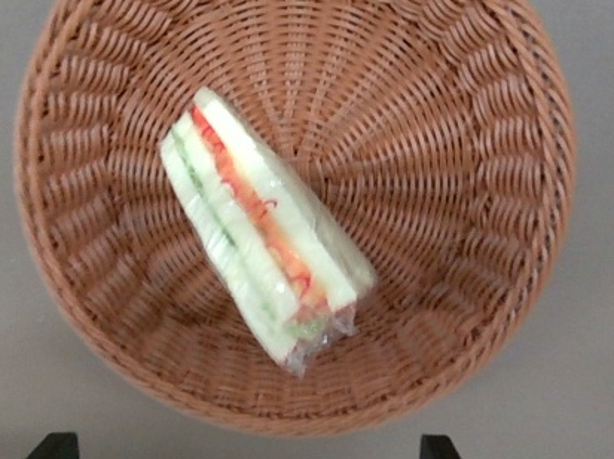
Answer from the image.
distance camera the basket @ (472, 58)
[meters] Approximately 0.31 meters
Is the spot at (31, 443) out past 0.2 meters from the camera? Yes
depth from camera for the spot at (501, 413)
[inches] Approximately 16 inches
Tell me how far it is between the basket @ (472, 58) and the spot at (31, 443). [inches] Approximately 15 inches
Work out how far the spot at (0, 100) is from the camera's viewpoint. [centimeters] Approximately 35 centimeters
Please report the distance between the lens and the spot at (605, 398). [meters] Approximately 0.39 meters
